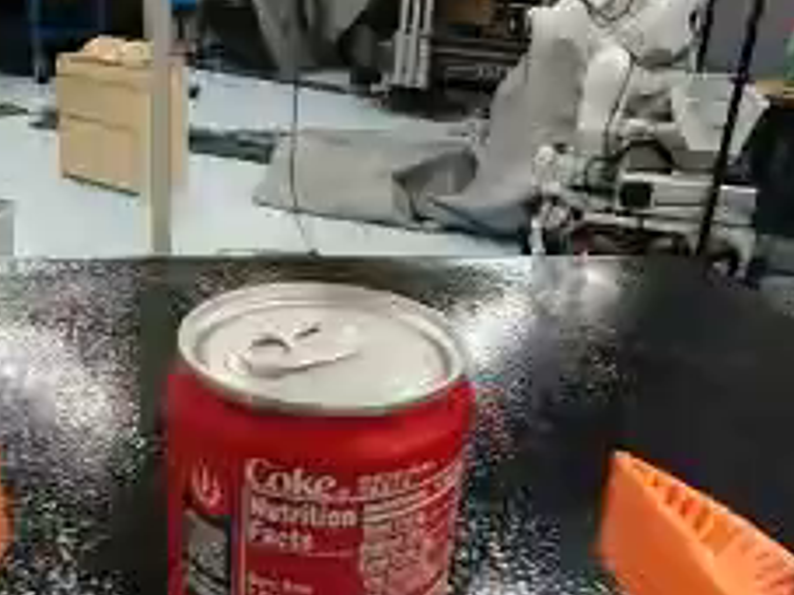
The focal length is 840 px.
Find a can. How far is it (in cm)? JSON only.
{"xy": [316, 400], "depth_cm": 13.8}
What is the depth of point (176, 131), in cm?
377.3
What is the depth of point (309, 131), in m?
4.74
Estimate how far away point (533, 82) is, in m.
3.00
